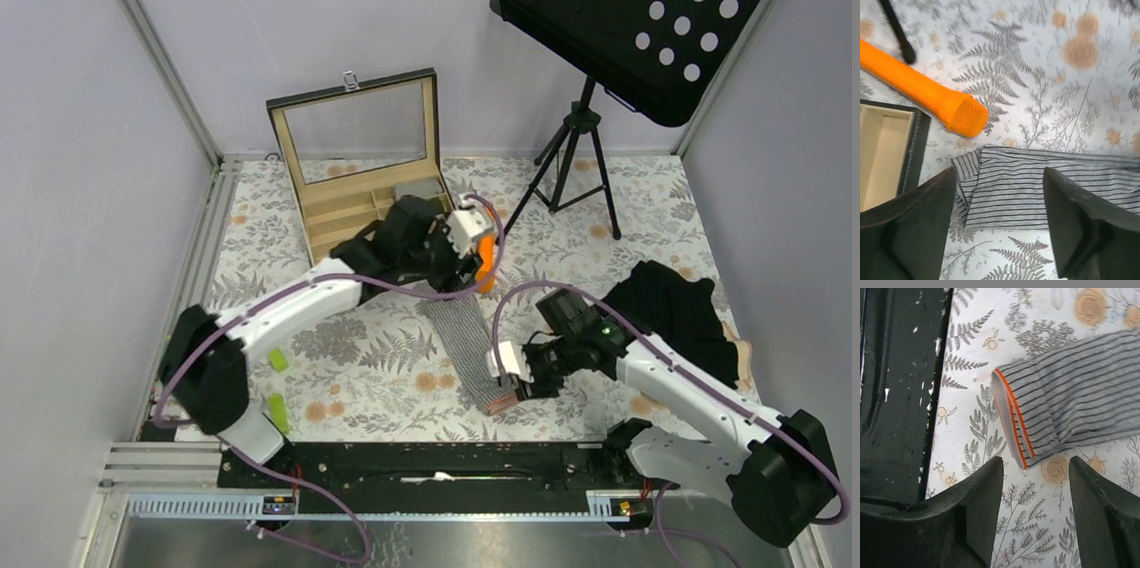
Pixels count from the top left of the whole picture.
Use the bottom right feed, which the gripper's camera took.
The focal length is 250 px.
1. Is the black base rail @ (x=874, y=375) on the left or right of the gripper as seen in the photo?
That's left.
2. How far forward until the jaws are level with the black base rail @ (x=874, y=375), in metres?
Approximately 0.089 m.
